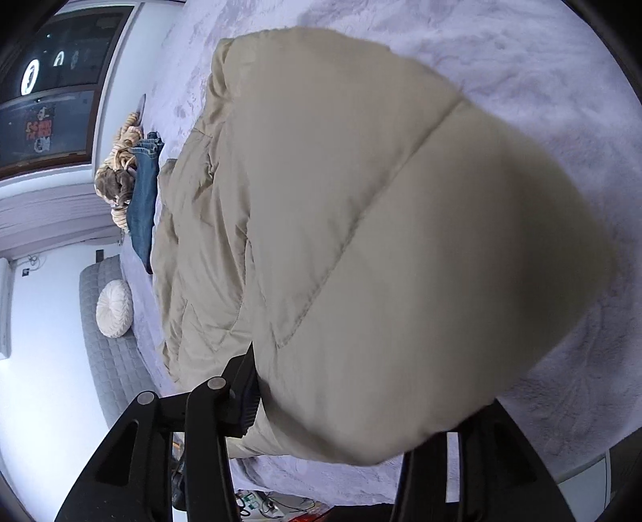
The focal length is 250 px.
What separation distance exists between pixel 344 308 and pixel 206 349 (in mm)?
156

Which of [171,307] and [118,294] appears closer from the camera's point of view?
[171,307]

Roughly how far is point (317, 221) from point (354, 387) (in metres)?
0.047

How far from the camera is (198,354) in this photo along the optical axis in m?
0.191

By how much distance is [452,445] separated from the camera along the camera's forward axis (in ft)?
0.338

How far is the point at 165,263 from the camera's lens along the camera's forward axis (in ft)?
0.725

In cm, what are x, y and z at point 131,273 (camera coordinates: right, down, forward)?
(-108.9, 0.0, 117.3)

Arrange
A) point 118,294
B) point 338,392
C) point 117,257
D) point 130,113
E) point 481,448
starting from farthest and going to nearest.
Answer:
point 117,257, point 118,294, point 130,113, point 338,392, point 481,448

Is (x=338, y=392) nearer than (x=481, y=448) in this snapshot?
No

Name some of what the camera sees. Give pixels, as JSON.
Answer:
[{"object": "dark window", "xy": [44, 80]}]

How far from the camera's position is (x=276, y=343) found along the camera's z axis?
8.6cm

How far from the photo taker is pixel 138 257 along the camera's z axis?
0.810 meters

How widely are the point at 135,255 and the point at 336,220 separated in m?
1.098

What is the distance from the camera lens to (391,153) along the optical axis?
54mm

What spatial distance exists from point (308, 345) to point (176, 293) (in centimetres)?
19.2

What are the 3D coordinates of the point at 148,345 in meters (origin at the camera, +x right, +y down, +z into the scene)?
(-0.824, 0.356, 0.990)

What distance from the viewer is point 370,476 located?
0.462 ft

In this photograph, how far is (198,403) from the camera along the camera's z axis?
0.061 metres
